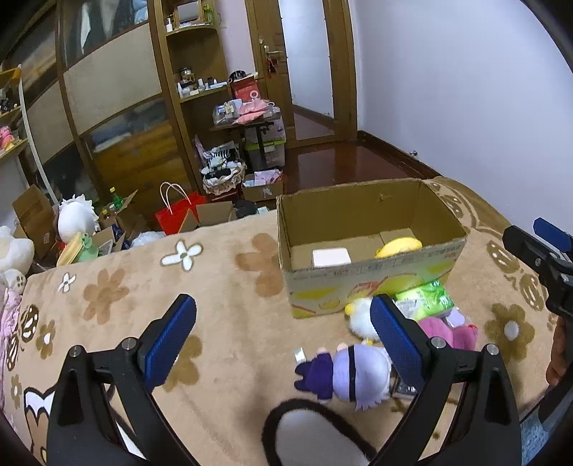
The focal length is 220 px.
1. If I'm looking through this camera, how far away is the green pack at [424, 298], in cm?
23.9 centimeters
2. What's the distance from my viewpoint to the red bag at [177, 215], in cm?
82.4 centimeters
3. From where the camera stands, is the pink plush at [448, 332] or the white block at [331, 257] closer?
The pink plush
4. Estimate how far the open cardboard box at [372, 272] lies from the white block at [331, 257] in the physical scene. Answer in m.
0.074 meters
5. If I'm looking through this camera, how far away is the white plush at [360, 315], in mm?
241 millimeters
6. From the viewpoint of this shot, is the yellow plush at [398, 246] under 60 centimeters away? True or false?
True
